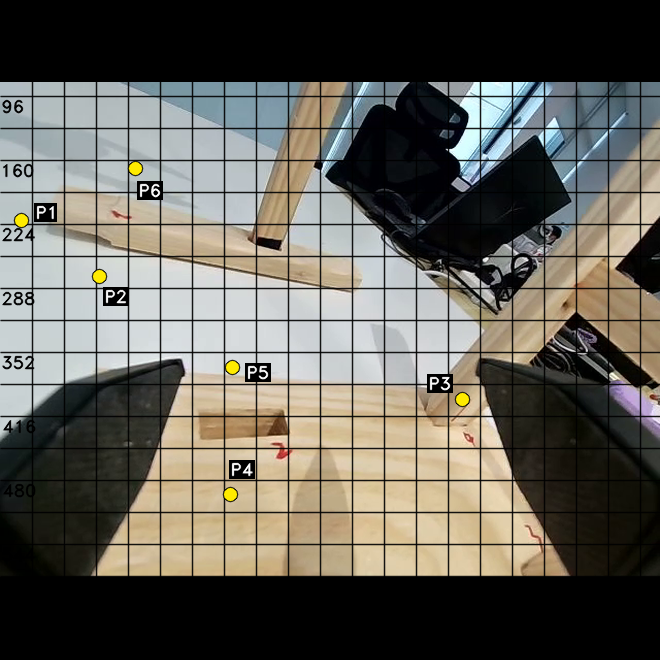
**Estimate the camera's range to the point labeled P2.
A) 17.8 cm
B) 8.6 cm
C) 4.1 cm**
A

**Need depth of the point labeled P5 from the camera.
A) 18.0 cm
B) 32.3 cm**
A

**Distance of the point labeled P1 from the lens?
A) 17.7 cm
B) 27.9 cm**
A

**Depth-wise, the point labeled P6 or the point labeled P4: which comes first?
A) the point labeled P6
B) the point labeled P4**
B

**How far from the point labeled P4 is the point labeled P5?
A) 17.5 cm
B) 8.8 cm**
B

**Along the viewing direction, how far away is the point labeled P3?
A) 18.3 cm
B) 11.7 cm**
A

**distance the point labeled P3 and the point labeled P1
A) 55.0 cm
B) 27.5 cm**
B

